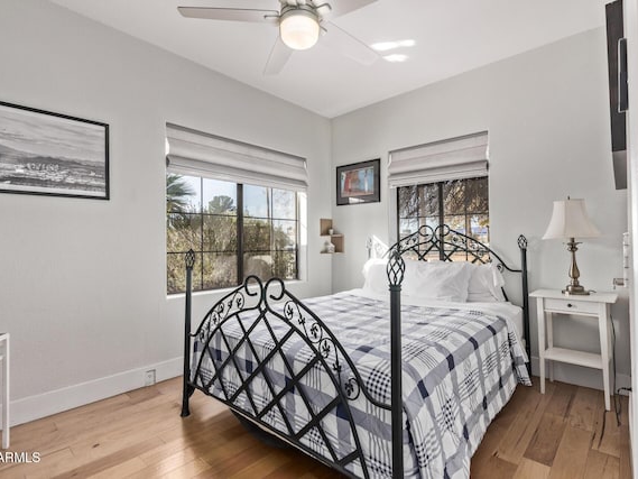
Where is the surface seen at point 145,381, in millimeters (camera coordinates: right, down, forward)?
(-1400, 1147, 2820)

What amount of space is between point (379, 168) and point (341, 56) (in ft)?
4.40

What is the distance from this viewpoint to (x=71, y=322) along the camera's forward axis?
8.15 feet

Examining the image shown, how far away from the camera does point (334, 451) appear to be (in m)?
1.52

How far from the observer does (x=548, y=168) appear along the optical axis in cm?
291

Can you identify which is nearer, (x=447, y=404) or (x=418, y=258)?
(x=447, y=404)

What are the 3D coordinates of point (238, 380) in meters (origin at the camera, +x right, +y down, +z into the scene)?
(-0.46, 0.81, 2.01)

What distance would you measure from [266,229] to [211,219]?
2.35ft

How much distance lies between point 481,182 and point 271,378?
2.74 metres

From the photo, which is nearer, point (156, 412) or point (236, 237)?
point (156, 412)

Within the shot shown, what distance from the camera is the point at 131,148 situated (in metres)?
2.81

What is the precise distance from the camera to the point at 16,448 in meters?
1.99

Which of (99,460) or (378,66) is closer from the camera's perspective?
(99,460)

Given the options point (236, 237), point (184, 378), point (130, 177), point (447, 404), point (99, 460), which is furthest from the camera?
point (236, 237)

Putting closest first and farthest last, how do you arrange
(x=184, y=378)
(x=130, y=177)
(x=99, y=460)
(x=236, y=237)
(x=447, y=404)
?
1. (x=447, y=404)
2. (x=99, y=460)
3. (x=184, y=378)
4. (x=130, y=177)
5. (x=236, y=237)

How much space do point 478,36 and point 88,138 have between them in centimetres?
312

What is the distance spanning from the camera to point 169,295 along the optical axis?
10.2ft

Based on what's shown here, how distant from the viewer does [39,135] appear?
2.37 m

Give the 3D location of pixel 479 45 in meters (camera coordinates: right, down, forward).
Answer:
(1.35, -1.63, 2.94)

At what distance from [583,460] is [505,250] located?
173cm

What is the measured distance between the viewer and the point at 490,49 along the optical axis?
9.88 feet

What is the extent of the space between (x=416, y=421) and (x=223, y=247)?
8.72 ft

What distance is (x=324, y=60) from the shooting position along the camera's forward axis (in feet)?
10.4
